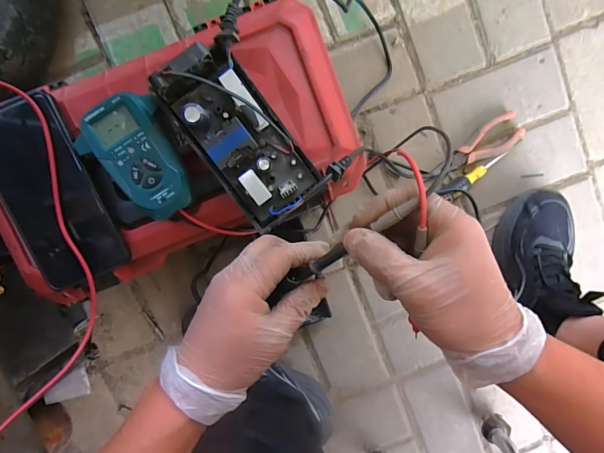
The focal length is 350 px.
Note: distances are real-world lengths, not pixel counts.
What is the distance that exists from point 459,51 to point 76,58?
1.768ft

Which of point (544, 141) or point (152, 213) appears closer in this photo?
point (152, 213)

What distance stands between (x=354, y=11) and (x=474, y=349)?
0.475 m

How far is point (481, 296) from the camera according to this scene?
0.200 m

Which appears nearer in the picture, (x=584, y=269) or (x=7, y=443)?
(x=7, y=443)

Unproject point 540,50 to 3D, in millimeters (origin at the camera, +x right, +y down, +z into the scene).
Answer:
(345, -256, 513)

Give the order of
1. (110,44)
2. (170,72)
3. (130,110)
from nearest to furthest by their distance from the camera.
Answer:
(170,72) < (130,110) < (110,44)

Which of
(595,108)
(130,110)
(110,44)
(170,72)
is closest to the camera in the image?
(170,72)

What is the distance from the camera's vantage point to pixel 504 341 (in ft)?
0.668

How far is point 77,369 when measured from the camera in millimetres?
518

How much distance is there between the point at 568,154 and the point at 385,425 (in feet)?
1.662

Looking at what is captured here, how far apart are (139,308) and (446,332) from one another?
17.97 inches

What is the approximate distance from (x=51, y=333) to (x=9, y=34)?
1.202 feet

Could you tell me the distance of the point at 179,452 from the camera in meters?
0.228

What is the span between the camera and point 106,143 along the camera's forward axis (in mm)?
300

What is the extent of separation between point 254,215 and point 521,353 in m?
0.220

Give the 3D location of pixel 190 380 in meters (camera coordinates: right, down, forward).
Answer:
(-0.072, 0.099, 0.228)

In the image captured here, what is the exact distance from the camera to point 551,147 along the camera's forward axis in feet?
1.743

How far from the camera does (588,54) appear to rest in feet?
1.713

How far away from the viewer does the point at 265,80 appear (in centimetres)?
32.8

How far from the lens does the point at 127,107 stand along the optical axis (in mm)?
296

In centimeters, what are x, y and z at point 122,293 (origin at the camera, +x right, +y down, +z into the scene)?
(-26.3, 9.9, 52.1)

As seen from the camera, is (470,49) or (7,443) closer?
(7,443)
